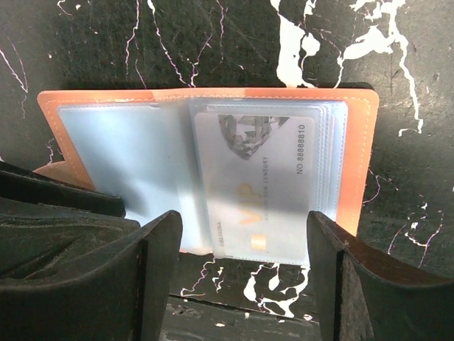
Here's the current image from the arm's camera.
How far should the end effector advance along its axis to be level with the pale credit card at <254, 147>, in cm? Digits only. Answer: 2.3
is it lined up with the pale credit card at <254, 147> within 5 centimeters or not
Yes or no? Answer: yes
